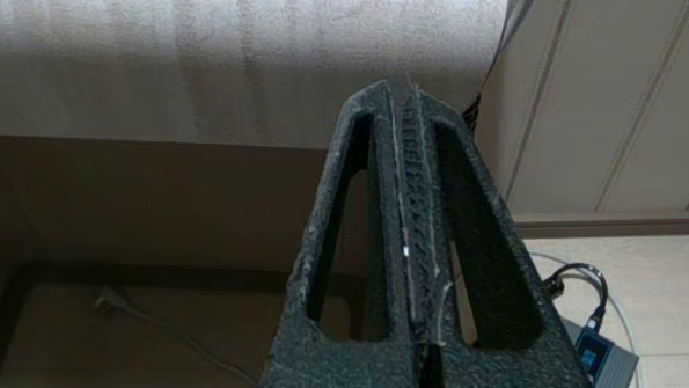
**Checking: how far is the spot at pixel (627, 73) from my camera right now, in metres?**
About 0.834 m

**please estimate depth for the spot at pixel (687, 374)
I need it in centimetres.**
About 100.2 cm

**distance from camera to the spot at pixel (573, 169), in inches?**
About 39.1 in

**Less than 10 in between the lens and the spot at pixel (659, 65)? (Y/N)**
N

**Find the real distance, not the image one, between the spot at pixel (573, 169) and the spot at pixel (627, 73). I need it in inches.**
About 7.4 in

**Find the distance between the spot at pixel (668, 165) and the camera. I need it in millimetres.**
About 983 mm

